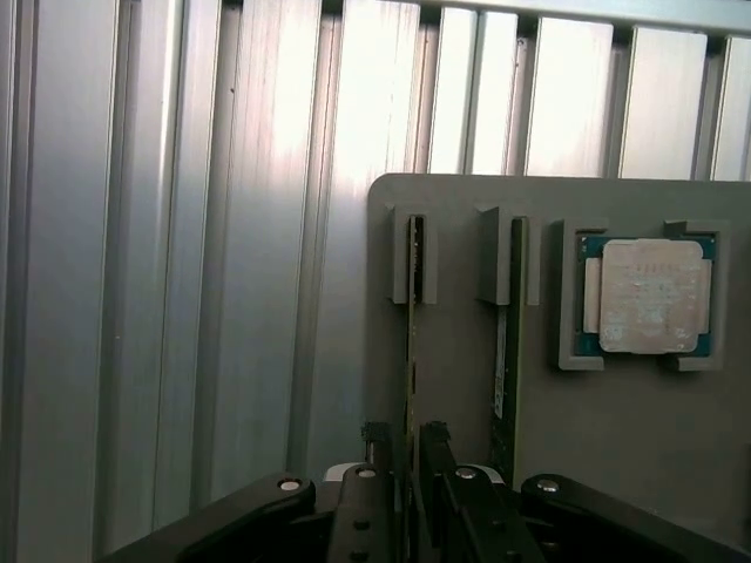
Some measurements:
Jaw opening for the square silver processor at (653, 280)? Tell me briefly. Just about 0.047 m.
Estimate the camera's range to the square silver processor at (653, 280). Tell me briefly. Somewhere near 0.172 m.
